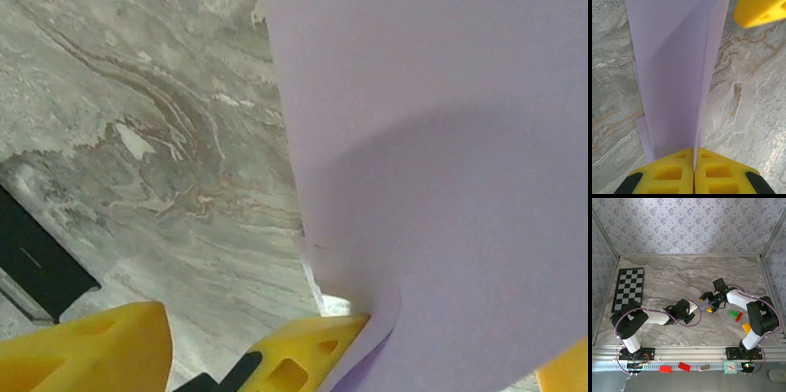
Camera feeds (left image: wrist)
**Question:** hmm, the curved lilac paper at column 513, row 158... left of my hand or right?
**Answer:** Right.

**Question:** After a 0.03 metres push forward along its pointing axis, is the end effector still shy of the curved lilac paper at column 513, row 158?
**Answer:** No.

